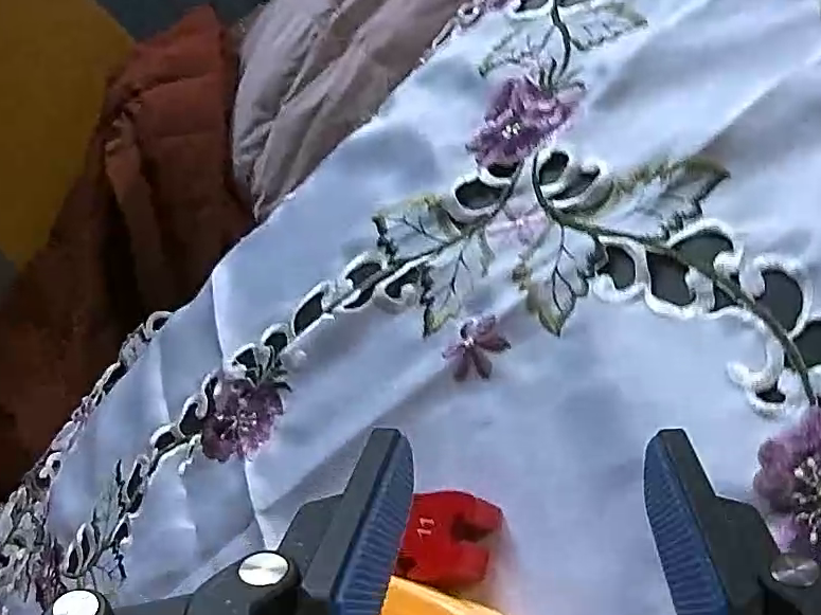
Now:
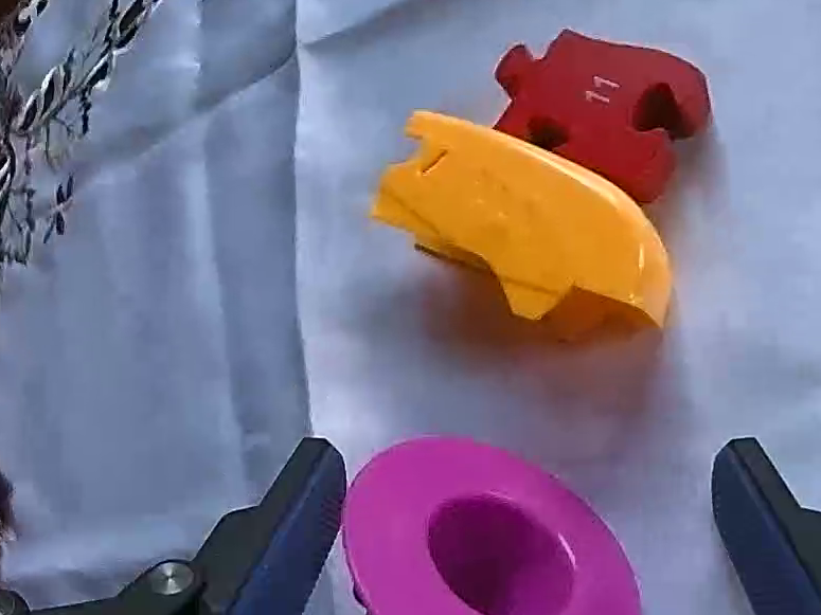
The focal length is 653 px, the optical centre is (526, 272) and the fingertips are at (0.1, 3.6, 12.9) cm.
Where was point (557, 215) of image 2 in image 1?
out of view
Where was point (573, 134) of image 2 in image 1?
[418, 561]
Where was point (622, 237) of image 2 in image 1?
out of view
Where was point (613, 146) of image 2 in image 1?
[443, 561]
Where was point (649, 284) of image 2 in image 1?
out of view
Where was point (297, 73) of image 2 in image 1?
[259, 532]
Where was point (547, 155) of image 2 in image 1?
[409, 584]
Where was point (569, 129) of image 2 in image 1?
[415, 559]
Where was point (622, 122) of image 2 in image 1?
[443, 543]
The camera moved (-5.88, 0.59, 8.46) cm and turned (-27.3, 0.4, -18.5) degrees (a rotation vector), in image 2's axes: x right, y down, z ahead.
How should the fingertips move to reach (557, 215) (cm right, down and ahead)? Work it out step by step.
Match in image 1: out of view, so can't triangulate
Estimated depth ≈ 11.8 cm
Right of the camera = (x - centre x) × depth / focal length = (557 - 526) × 11.8 / 653 = 0.6 cm
Down from the camera = (y - centre y) × depth / focal length = (215 - 272) × 11.8 / 653 = -1.0 cm
Offset = (right, down, depth) - fingertips = (0.6, -1.0, 11.8) - (0.1, 3.6, 12.9) = (0.5, -4.6, -1.1) cm
Is that point where the fingertips would close? no
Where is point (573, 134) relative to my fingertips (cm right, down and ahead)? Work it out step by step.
Match in image 1: (418, 561)
Lens distortion: too large to triangulate
Estimated depth ≈ 13.3 cm
Right of the camera = (x - centre x) × depth / focal length = (573 - 526) × 13.3 / 653 = 1.0 cm
Down from the camera = (y - centre y) × depth / focal length = (134 - 272) × 13.3 / 653 = -2.8 cm
Offset = (right, down, depth) - fingertips = (1.0, -2.8, 13.3) - (0.1, 3.6, 12.9) = (0.9, -6.4, 0.4) cm
Is that point where the fingertips would close? no
